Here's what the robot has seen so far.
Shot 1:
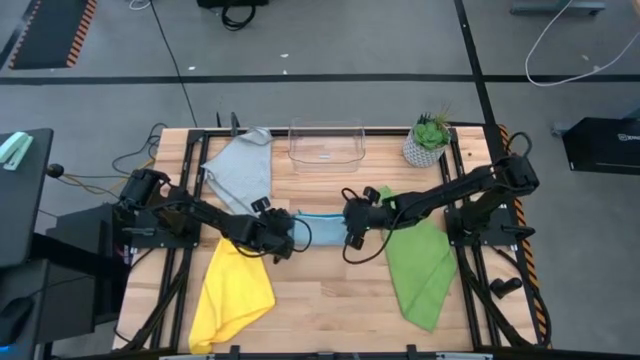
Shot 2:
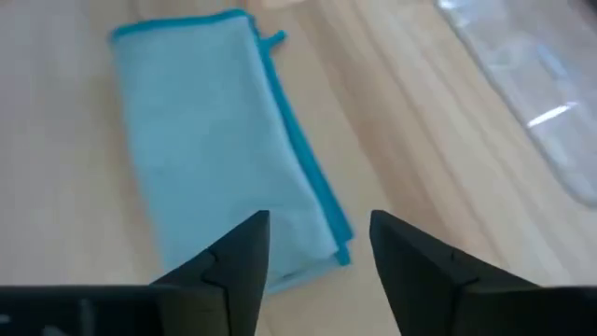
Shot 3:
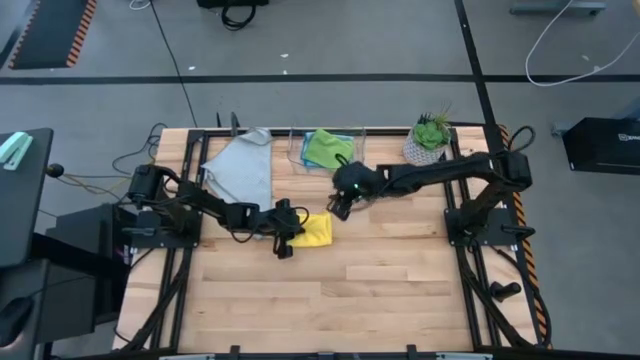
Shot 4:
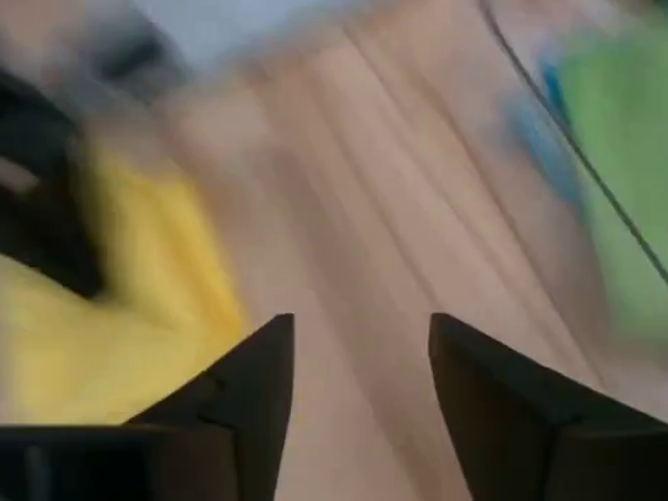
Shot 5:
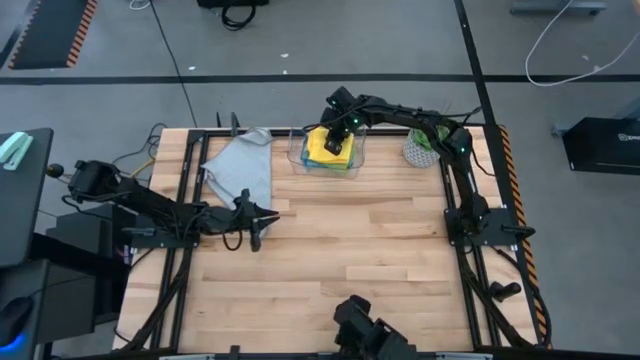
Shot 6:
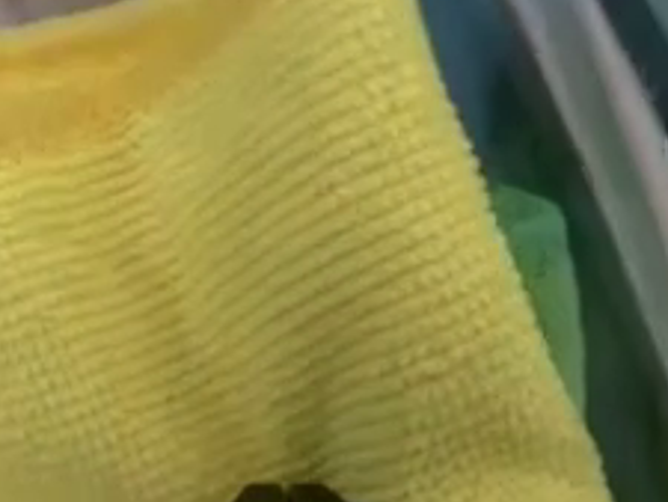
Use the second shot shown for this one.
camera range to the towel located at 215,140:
20 centimeters
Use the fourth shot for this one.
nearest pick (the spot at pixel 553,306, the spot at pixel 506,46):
the spot at pixel 553,306
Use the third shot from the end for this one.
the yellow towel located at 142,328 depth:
22 centimeters
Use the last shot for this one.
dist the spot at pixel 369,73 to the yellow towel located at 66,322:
5 centimeters
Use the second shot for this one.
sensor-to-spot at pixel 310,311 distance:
17 centimeters
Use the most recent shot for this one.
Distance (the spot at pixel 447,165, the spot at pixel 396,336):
2 centimeters
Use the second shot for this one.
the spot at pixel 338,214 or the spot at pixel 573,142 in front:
the spot at pixel 338,214
